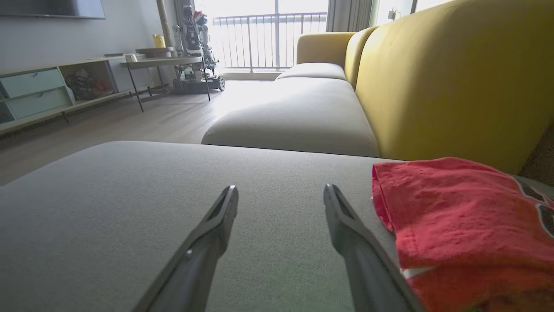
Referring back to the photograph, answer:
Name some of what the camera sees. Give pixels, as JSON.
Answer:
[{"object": "window", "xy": [268, 38]}]

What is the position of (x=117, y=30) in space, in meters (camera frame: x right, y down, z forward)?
(-1.985, -1.785, 2.559)

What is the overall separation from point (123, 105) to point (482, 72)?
123.78 inches

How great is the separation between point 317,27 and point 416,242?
4.160 meters

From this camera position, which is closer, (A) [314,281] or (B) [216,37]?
(A) [314,281]

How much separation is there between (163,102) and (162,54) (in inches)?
27.53

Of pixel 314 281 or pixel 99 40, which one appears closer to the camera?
pixel 314 281

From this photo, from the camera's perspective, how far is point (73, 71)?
2065mm

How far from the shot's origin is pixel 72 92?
78.97 inches

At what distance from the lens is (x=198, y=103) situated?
2503 mm

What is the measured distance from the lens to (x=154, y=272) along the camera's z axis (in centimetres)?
22.1

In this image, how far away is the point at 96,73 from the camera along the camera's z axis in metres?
2.200

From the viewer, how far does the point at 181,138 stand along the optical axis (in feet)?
5.343

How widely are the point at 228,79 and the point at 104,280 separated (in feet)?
13.752

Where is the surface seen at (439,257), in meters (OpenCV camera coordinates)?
(0.138, 0.071, 0.178)

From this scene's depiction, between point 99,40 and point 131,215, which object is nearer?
point 131,215

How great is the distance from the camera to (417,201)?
0.240 metres

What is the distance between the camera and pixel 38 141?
1615 millimetres
